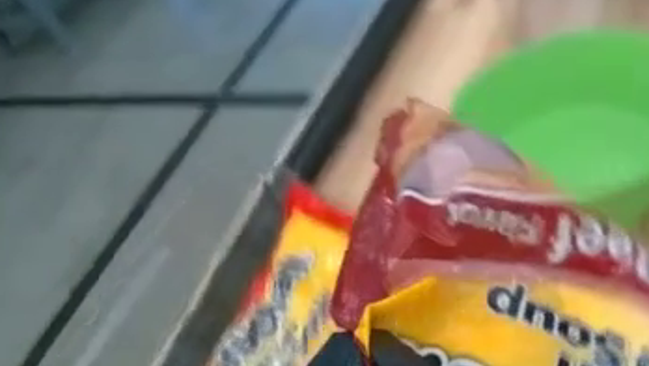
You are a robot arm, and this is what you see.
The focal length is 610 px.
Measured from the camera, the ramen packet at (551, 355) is 10.8 centimetres away.
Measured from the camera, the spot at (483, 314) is 11.1 centimetres away.
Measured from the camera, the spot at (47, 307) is 194.1 centimetres away.
